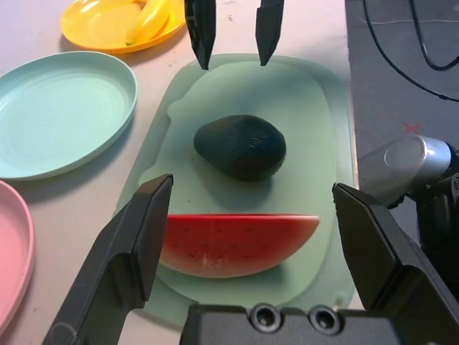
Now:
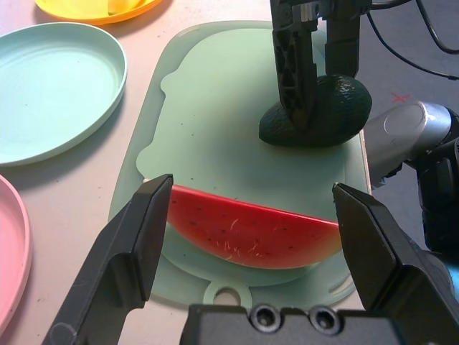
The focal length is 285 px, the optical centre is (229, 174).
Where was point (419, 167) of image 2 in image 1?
[419, 201]
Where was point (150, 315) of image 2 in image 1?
[138, 331]
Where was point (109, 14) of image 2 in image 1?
[126, 44]
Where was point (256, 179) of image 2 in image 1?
[250, 205]
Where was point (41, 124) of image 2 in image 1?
[54, 142]
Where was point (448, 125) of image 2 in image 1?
[448, 160]
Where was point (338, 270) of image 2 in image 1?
[323, 299]
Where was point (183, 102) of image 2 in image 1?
[187, 128]
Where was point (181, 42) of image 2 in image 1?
[190, 72]
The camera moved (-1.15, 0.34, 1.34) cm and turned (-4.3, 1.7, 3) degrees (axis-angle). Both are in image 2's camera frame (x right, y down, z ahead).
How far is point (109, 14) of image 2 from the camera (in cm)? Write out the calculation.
Match in image 1: (126, 44)
Lens distortion: small
Without the rotation = (126, 44) rotated by (4.3, -1.7, -3) degrees = (105, 22)
Shift in y = 22 - 14 = 8 px, too small to triangulate
Depth ~ 35.6 cm
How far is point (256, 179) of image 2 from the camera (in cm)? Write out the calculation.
Match in image 1: (250, 205)
Lens distortion: small
Without the rotation = (250, 205) rotated by (4.3, -1.7, -3) degrees = (242, 183)
Shift in x = 242 - 256 = -14 px
Pixels from centre = 242 - 229 = 13 px
Depth = (focal length * move right - pixels from centre * move ahead) / shift = (285 * (-1.15) - 13 * 1.34) / (-14) = (-327.75 - 17.42) / (-14) = -345.17 / (-14) = 24.7 cm
